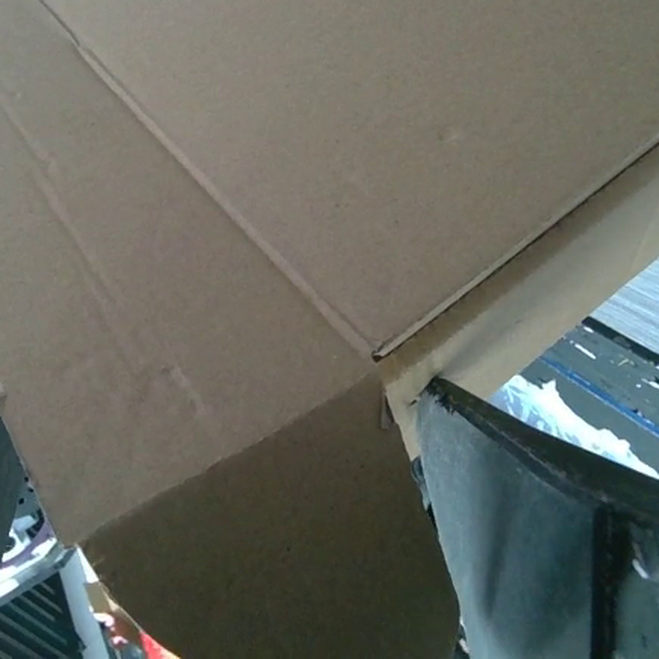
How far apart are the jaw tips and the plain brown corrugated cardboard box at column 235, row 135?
approx. 5.5 centimetres

